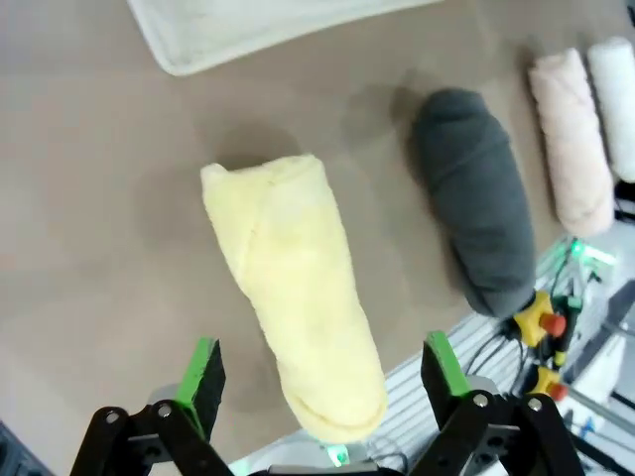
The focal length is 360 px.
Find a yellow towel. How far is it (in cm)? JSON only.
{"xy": [293, 288], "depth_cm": 21.3}
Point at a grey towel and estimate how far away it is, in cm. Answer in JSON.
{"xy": [476, 198], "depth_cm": 26.2}
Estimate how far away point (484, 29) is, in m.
0.31
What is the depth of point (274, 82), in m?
0.25
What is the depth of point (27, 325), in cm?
21.4
